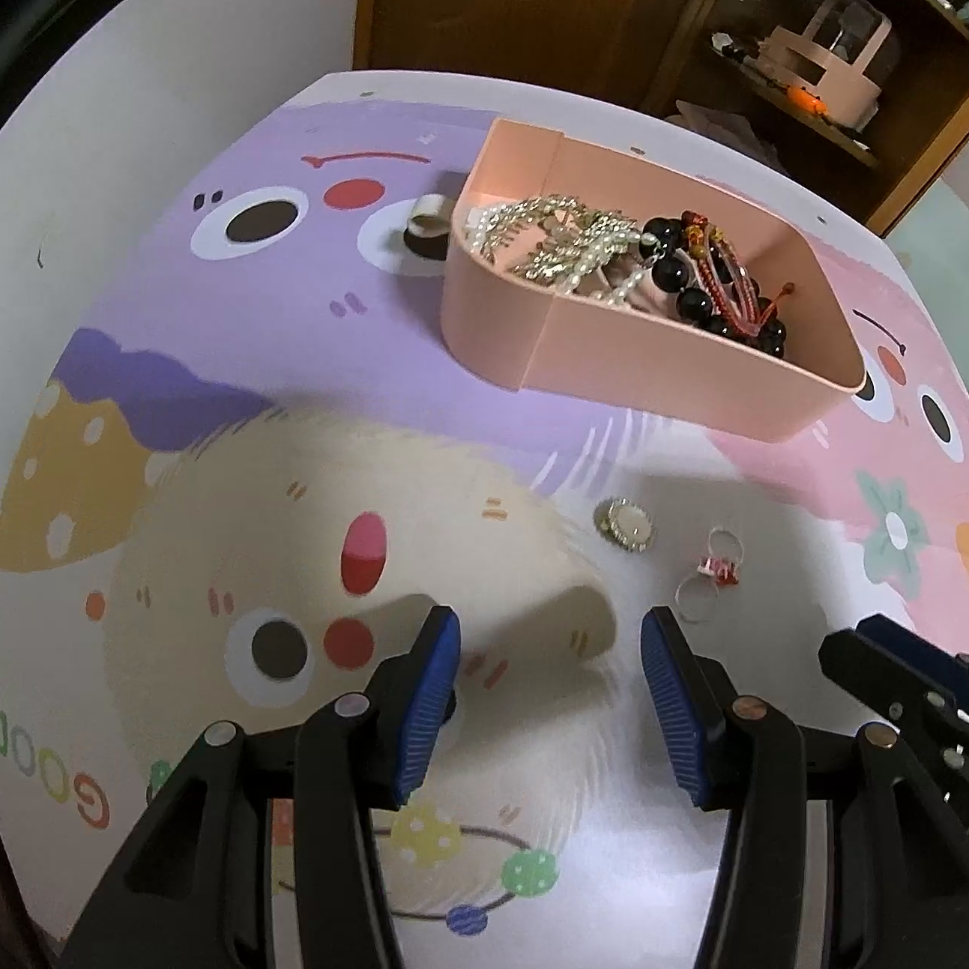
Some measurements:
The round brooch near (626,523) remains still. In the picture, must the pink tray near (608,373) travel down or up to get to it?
down

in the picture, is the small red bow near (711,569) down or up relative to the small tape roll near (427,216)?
down

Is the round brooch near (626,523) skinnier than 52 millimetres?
Yes.

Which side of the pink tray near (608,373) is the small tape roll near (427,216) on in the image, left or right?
left

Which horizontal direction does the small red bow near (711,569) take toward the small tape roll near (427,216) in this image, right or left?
left

